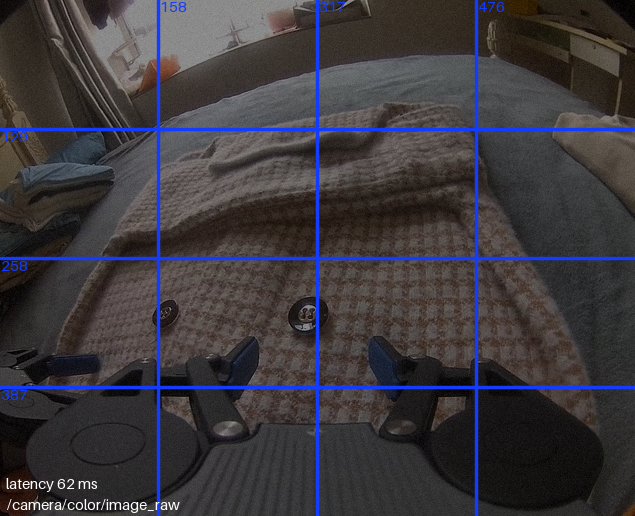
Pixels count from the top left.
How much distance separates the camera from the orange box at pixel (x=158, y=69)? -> Measured from the camera, the orange box at pixel (x=158, y=69) is 50 inches away.
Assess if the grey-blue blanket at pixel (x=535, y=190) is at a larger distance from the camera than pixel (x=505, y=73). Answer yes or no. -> no
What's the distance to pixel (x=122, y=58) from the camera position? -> The camera's distance to pixel (x=122, y=58) comes out to 58 inches.
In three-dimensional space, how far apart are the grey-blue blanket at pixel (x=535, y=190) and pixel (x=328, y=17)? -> Straight-line distance, the grey-blue blanket at pixel (x=535, y=190) to pixel (x=328, y=17): 61 inches.
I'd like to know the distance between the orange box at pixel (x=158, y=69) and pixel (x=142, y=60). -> Pixel (x=142, y=60) lies at a distance from the orange box at pixel (x=158, y=69) of about 18 inches.
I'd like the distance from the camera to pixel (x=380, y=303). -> Pixel (x=380, y=303) sits 8 inches from the camera.
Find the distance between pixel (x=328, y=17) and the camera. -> The estimated depth of pixel (x=328, y=17) from the camera is 44 inches.
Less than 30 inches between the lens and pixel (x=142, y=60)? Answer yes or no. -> no
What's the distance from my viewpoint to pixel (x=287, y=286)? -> Measured from the camera, pixel (x=287, y=286) is 9 inches away.
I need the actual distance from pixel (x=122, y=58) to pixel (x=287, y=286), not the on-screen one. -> The 3D distance between pixel (x=122, y=58) and pixel (x=287, y=286) comes to 100 inches.
